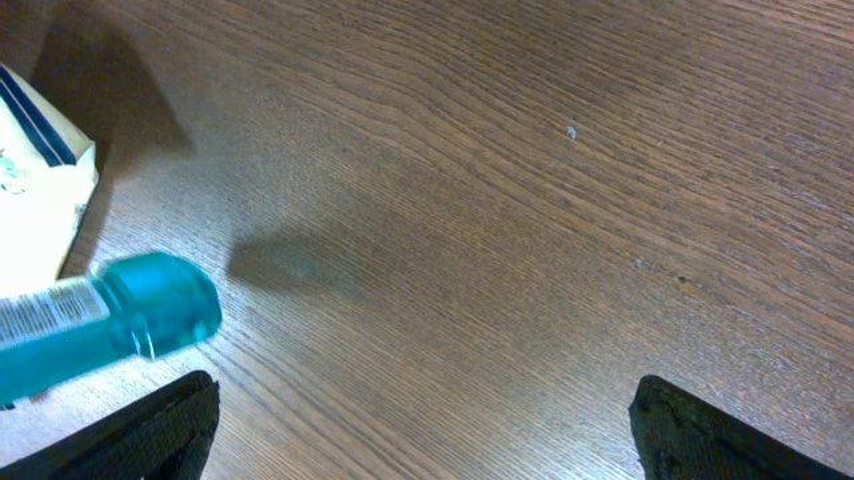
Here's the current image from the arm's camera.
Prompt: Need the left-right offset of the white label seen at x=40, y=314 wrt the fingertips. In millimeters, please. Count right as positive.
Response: -145

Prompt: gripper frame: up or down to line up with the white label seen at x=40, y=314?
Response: down

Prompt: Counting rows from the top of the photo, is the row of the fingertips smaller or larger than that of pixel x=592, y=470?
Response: smaller

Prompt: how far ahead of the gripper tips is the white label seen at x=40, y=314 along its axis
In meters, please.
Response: 0.063

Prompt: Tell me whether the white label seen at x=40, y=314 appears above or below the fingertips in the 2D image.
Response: above

